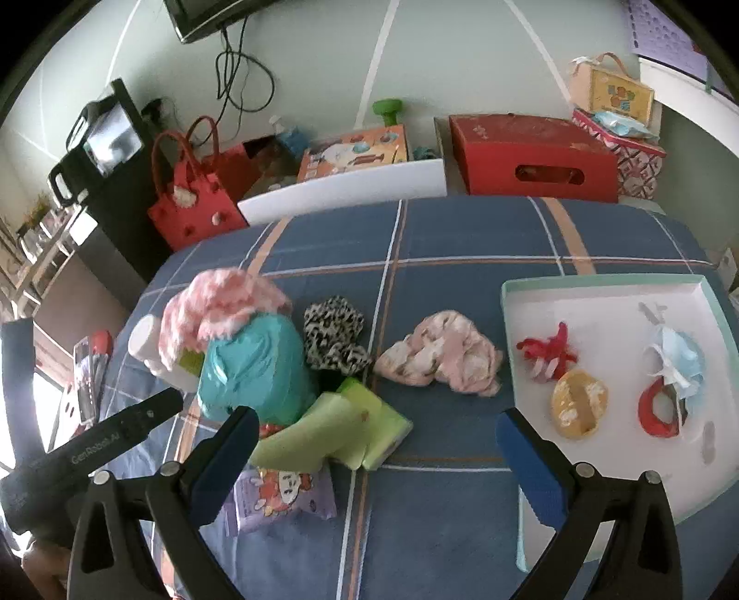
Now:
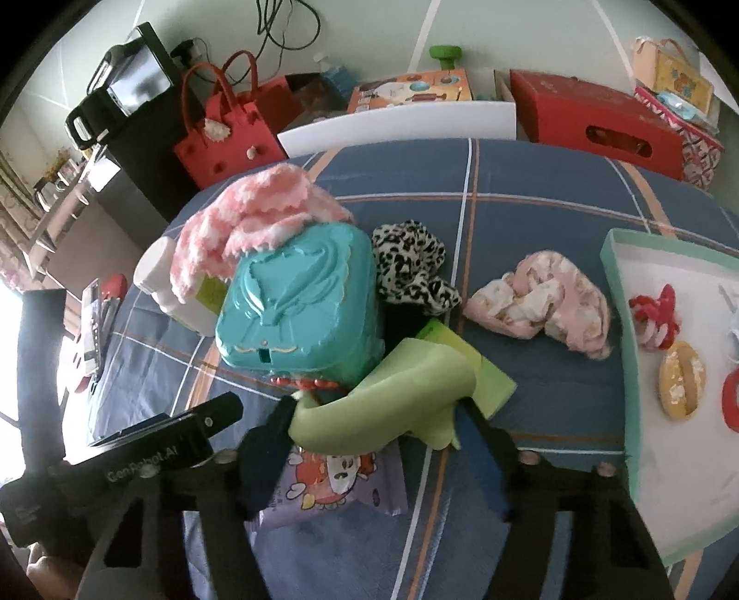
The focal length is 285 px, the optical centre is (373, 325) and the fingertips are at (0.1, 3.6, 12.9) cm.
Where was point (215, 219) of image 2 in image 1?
[189, 309]
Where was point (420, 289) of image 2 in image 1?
[332, 358]
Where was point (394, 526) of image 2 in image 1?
[334, 529]
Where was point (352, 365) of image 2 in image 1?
[285, 414]
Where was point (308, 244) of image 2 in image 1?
[253, 333]
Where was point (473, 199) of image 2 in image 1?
[393, 266]
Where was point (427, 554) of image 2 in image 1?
[359, 549]
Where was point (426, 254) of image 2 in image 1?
[347, 324]
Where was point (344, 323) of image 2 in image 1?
[275, 390]
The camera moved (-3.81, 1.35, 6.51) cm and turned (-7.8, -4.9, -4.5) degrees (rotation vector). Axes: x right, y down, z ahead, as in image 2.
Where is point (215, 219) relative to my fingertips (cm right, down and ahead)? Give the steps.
Same point in image 1: (189, 309)
Lens distortion: too large to triangulate
Estimated depth ≈ 15.3 cm
Right of the camera ≈ -10.2 cm
Down from the camera ≈ -6.9 cm
From the fingertips = (right, down, depth) − fingertips = (-10.2, -6.9, 15.3) − (0.1, 3.6, 12.9) = (-10.3, -10.5, 2.4) cm
Between the fingers? no
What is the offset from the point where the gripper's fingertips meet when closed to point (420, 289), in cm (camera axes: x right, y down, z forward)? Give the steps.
Same point in image 1: (332, 358)
Lens distortion: small
With the camera's turn undone = (332, 358) rotated by (7.8, 4.9, 4.5) degrees = (356, 317)
Parallax in x = 356 − 420 = -64 px
Pixels from centre = 356 − 373 = -17 px
Depth = (focal length × move right − pixels from centre × move ahead) ÷ parallax = (285 × (-3.81) − (-17) × 6.51) ÷ (-64) = (-1085.85 − (-110.67)) ÷ (-64) = -975.18 ÷ (-64) = 15.2 cm
Right of the camera = (x − centre x) × depth ÷ focal length = (420 − 373) × 15.2 ÷ 285 = 2.5 cm
Down from the camera = (y − centre y) × depth ÷ focal length = (289 − 325) × 15.2 ÷ 285 = -1.9 cm
From the fingertips = (right, down, depth) − fingertips = (2.5, -1.9, 15.2) − (0.1, 3.6, 12.9) = (2.4, -5.5, 2.3) cm
Between the fingers? no
